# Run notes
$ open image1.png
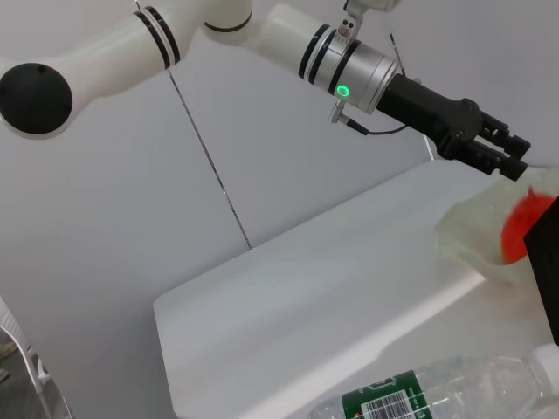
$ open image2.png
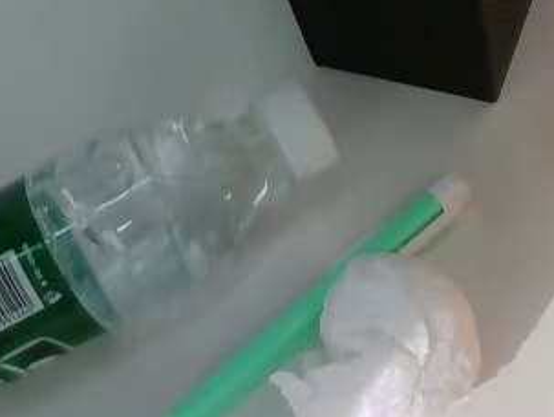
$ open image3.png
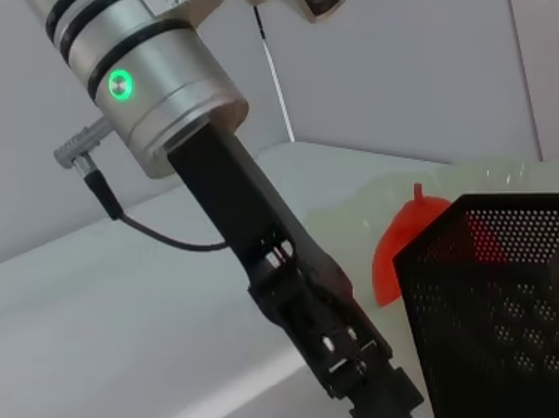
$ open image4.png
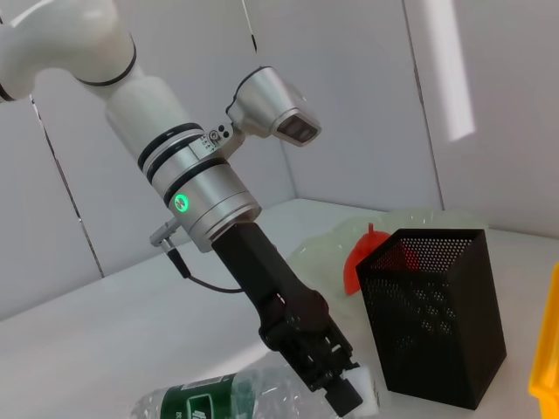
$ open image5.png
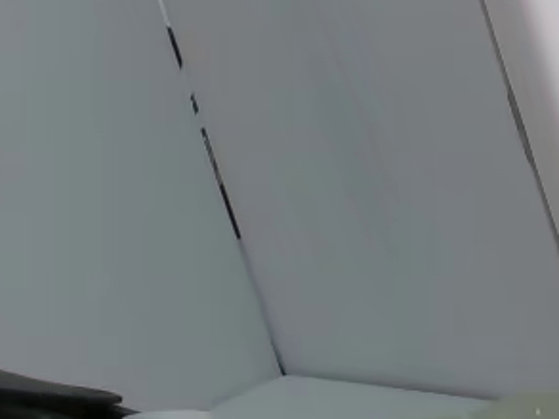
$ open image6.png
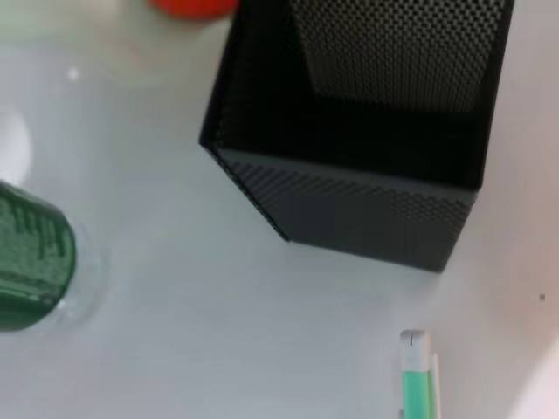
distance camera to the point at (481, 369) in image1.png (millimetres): 364
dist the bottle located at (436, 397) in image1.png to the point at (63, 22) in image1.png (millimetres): 790
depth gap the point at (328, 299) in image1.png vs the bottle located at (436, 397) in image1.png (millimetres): 319
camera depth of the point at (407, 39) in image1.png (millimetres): 959
